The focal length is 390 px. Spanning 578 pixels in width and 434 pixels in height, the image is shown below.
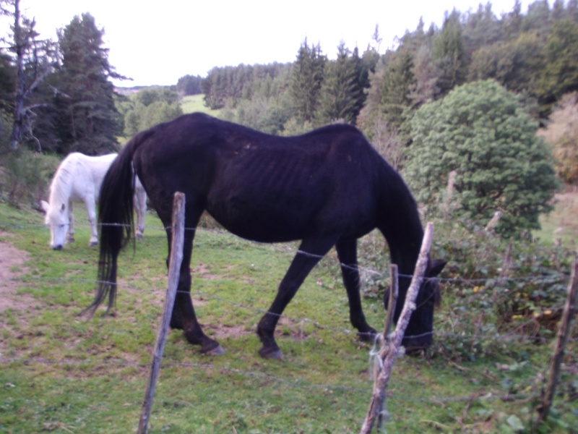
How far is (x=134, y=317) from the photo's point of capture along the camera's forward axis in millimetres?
4297

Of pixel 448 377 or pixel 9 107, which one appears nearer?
pixel 448 377

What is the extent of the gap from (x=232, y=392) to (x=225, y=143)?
6.94 ft

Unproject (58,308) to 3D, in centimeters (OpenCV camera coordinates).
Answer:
(-250, 99, 427)

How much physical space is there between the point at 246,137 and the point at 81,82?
79.0ft

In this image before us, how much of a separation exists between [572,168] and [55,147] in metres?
32.5

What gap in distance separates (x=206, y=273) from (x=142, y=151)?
310 centimetres

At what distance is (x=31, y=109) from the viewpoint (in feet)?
66.2

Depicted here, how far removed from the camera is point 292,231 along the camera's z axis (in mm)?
3689

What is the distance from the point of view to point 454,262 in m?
5.71

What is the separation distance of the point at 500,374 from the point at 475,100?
24702mm

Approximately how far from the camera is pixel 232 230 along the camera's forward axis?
377cm

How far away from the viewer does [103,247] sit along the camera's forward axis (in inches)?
141

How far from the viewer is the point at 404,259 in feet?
12.7

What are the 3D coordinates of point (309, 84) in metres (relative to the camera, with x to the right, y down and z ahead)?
(2.45, -15.75, 46.72)

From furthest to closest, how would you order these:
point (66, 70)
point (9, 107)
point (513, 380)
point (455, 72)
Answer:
1. point (455, 72)
2. point (66, 70)
3. point (9, 107)
4. point (513, 380)

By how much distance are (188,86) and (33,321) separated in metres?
48.2

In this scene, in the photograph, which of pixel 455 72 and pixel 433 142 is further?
pixel 455 72

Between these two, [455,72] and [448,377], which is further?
[455,72]

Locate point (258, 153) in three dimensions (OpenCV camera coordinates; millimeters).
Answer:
(-281, -579, 3600)

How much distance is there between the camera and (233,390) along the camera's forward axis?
304 cm

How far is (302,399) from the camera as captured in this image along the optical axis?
3.00 m

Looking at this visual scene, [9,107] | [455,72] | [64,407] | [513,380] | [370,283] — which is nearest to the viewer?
[64,407]
